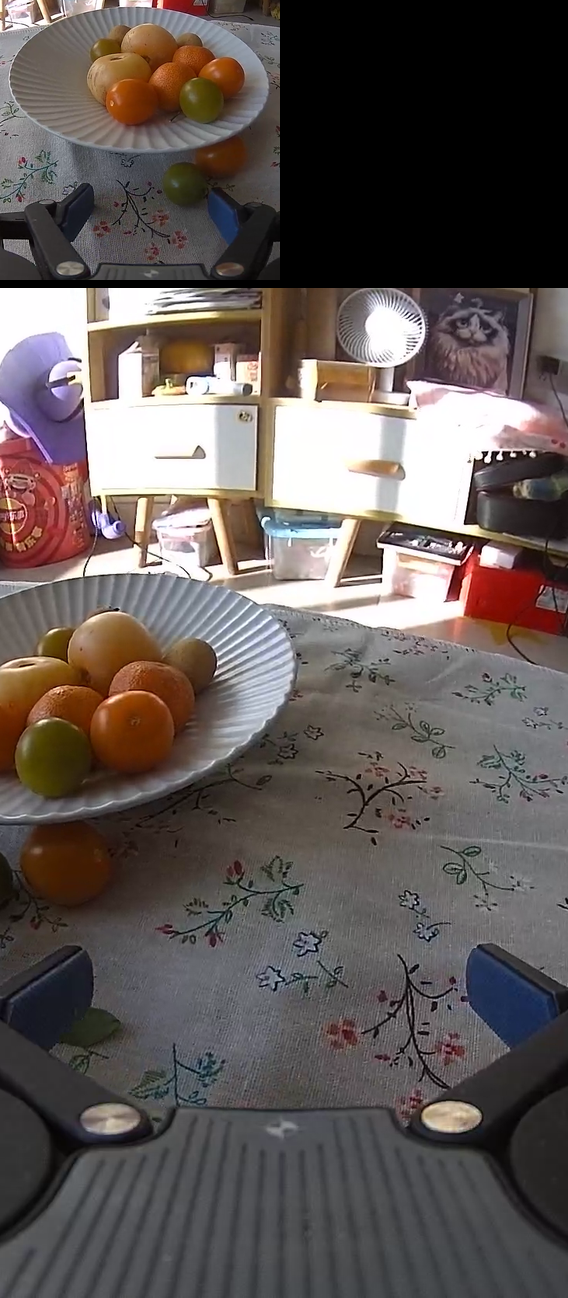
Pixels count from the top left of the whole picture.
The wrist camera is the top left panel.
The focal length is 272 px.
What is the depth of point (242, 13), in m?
1.243
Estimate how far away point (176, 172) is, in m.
0.158
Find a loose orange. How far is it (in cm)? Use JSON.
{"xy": [221, 156], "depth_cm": 16.8}
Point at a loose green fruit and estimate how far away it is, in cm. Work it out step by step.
Location: (183, 184)
Opposite edges: (176, 163), (192, 205)
Size in the image = √((192 − 176)² + (205 − 163)²) = 45 px
Real size ≈ 2.7 cm
Distance from the camera = focal length × real size / size in the image = 272 × 2.7 / 45 = 16.3 cm
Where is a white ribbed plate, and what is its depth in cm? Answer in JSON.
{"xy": [42, 82], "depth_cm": 19.8}
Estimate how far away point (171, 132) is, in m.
0.169
